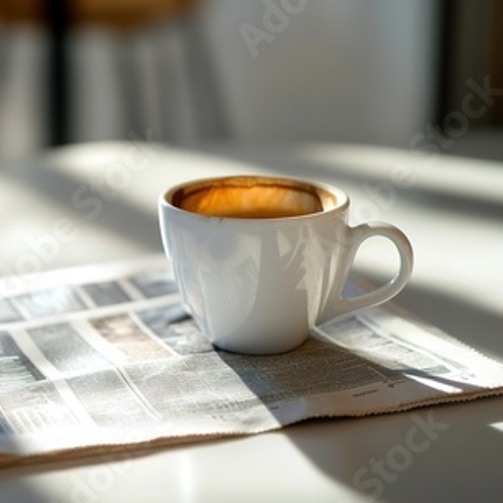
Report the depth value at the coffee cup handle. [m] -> 0.843
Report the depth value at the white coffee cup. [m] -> 0.814
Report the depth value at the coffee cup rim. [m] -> 0.879
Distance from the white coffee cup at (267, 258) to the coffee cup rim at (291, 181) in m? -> 0.076
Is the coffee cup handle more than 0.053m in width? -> no
